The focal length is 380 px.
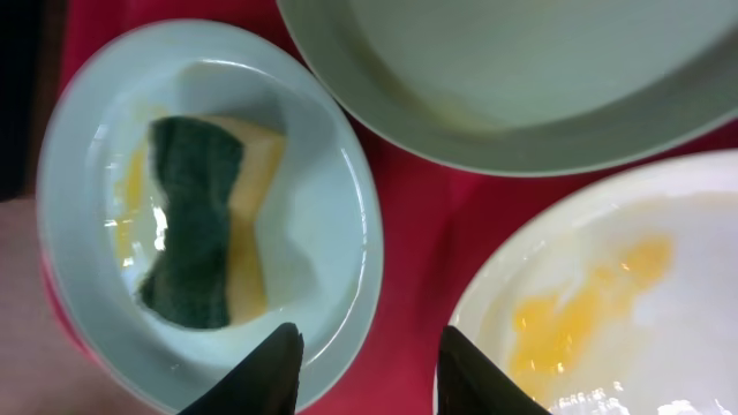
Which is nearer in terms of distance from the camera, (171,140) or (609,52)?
(609,52)

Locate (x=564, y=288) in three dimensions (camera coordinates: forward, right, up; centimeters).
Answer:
(14.7, 7.8, -3.3)

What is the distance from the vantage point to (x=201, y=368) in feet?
0.663

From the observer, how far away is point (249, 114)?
177 millimetres

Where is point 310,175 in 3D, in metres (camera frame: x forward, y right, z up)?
(0.171, -0.025, 0.014)

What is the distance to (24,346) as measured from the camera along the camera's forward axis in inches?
9.75

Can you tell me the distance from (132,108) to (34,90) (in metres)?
0.080

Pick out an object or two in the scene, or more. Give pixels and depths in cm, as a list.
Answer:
- sponge plate [334,208]: 16.9 cm
- white plate [646,287]: 13.9 cm

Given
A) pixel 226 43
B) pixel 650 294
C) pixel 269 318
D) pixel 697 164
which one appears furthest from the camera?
pixel 269 318

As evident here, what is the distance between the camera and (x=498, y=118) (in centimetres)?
14.6

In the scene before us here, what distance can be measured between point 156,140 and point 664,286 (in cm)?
20.8

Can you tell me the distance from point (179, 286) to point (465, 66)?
149 millimetres

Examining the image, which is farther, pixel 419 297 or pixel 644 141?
pixel 419 297

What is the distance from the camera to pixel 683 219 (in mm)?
131

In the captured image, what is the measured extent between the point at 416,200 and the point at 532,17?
0.082m

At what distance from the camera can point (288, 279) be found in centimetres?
18.1

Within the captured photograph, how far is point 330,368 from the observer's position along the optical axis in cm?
16.6

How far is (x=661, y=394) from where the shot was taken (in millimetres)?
142
